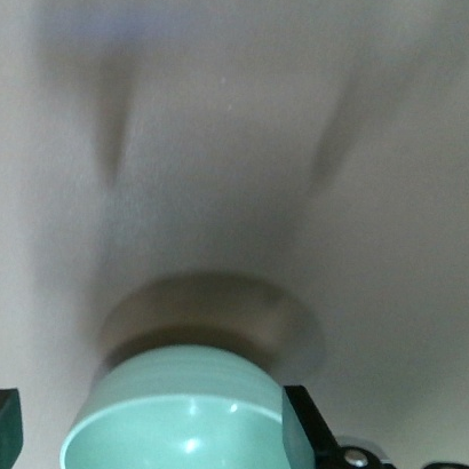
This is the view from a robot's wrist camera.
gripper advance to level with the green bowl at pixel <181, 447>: 10.6 centimeters
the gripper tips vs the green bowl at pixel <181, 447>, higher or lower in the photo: higher
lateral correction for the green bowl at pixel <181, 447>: 1.0 centimeters to the right
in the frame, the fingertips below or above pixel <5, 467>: above
